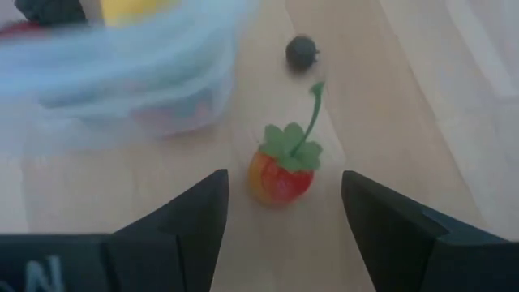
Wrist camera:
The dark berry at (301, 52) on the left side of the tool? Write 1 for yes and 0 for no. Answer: 0
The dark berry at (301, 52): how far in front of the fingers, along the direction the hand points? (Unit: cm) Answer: 4.1 cm.
